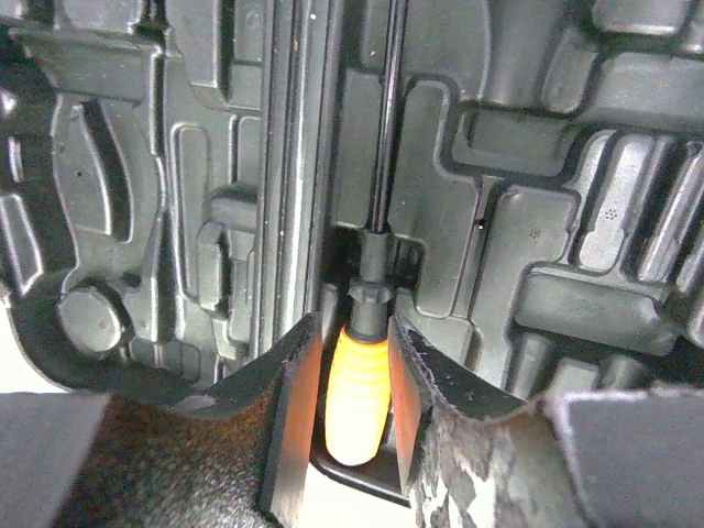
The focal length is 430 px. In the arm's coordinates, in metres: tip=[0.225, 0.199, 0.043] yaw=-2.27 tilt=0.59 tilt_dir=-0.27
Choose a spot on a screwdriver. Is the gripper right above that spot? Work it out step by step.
Screwdriver: at (358, 398)
Where the gripper would land: (360, 312)
Gap right in the picture ~ 0.000 m
Gap up in the picture ~ -0.034 m
Picture right, in the arm's axes = (cos(yaw), sin(yaw)) = (cos(-2.27), sin(-2.27)) = (-0.644, -0.765)
Picture up, in the arm's axes = (-sin(yaw), cos(yaw)) = (0.765, -0.644)
Move = gap right * picture right + gap up * picture up = 0.000 * (-0.644, -0.765) + (-0.034) * (0.765, -0.644) = (-0.026, 0.022) m
Target = tip + move = (0.225, 0.199) + (-0.026, 0.022) = (0.199, 0.221) m
Length of the move = sqrt((-0.026)**2 + 0.022**2) = 0.034 m
Lined up (within 0.02 m)? 0.034 >= 0.02, so no
